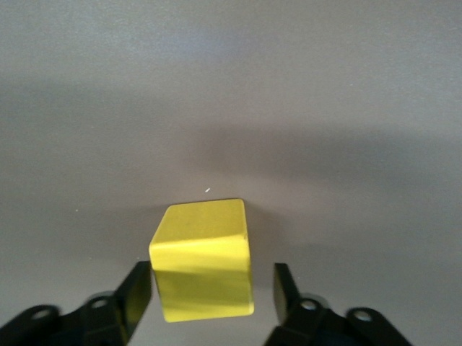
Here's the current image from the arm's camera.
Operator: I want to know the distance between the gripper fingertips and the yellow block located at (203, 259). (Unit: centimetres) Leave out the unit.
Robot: 2.9
